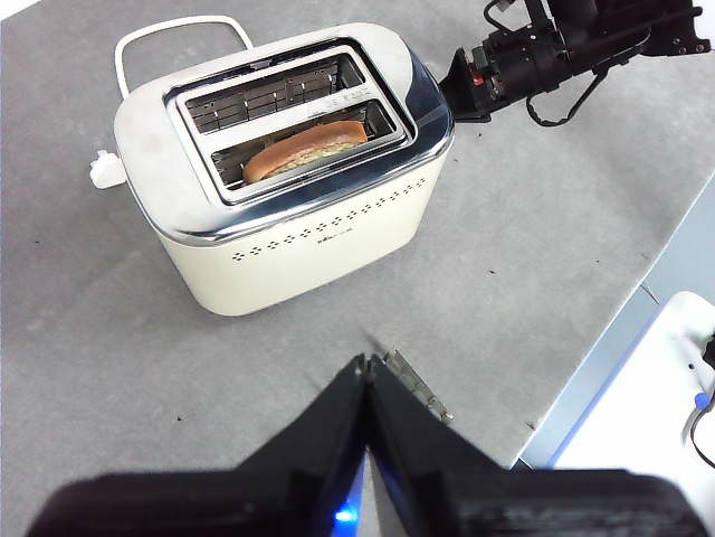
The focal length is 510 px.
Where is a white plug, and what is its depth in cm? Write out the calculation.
Position in the image: (107, 172)
Edge pixels: (101, 150), (111, 186)
Apparent size = sqrt((111 - 101)**2 + (186 - 150)**2) = 37 px
Actual size ~ 3.8 cm
Depth = focal length * actual size / apparent size = 510 * 3.8 / 37 = 52.4 cm
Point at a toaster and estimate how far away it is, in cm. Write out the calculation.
Position in the image: (249, 246)
Edge pixels: (125, 173), (441, 166)
Apparent size = sqrt((441 - 125)**2 + (173 - 166)**2) = 316 px
Actual size ~ 23.7 cm
Depth = focal length * actual size / apparent size = 510 * 23.7 / 316 = 38.2 cm
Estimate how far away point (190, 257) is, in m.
0.368
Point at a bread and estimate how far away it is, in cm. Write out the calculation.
Position in the image: (321, 140)
Edge pixels: (244, 168), (364, 126)
Apparent size = sqrt((364 - 244)**2 + (168 - 126)**2) = 127 px
Actual size ~ 9.6 cm
Depth = focal length * actual size / apparent size = 510 * 9.6 / 127 = 38.6 cm
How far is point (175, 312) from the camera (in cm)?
50.6
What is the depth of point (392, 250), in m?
0.535
